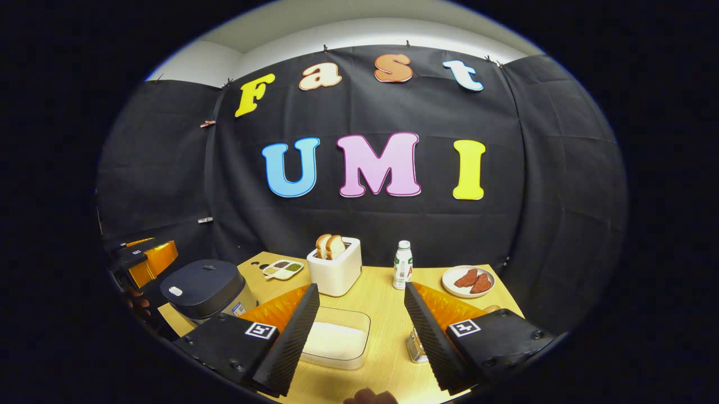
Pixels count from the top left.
closer to camera: the spot at pixel (375, 336) or the spot at pixel (416, 123)? Answer in a sentence.
The spot at pixel (375, 336) and the spot at pixel (416, 123) differ in depth, and the closer of them is the spot at pixel (375, 336).
How far into the scene is the spot at pixel (278, 221), counting from the camera? Roughly is fine. Answer in a sentence.
In this image, the depth of the spot at pixel (278, 221) is roughly 35 inches.
How far into the scene is the spot at pixel (389, 248), counting from the camera? Roughly is fine. Answer in a sentence.
The photo places the spot at pixel (389, 248) at a depth of 33 inches.
